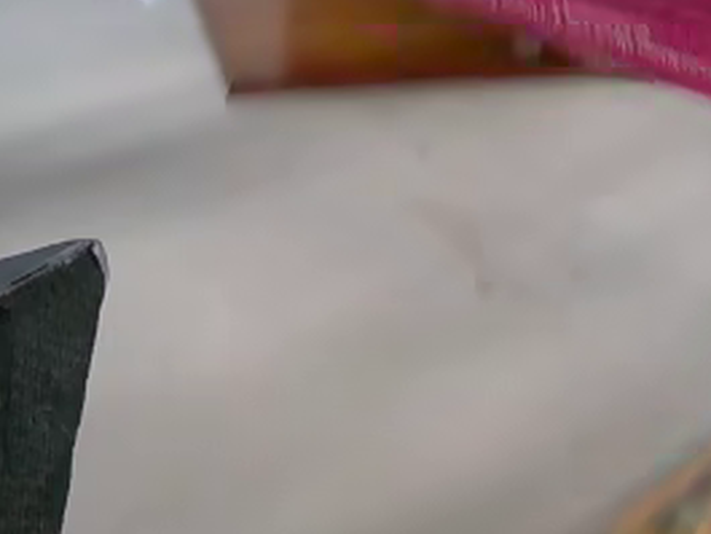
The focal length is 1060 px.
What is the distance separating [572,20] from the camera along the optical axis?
11.91 inches

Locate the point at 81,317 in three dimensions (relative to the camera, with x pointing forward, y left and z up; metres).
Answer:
(0.098, 0.025, -0.004)

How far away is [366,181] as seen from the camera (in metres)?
0.439

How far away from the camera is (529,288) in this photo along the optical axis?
0.392 meters

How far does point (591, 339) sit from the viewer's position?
373mm

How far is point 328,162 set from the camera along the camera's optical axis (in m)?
0.448

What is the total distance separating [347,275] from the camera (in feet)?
1.277

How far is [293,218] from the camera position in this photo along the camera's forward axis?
0.414 metres

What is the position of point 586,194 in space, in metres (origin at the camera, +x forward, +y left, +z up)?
(0.445, -0.098, 0.031)

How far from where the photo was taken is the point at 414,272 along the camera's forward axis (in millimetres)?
394

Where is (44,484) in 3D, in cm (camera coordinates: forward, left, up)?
(8.9, 2.5, -1.8)

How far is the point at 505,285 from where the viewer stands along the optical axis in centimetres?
39.3
